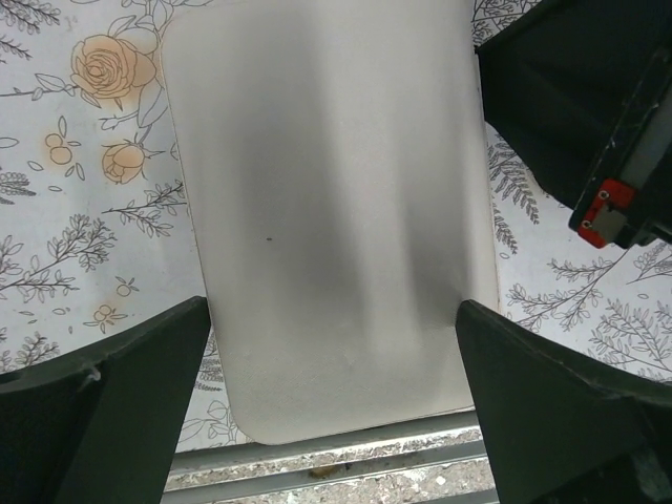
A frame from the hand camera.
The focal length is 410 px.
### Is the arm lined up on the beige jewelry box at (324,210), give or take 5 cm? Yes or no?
yes

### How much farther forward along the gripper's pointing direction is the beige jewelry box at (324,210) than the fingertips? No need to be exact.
2 cm

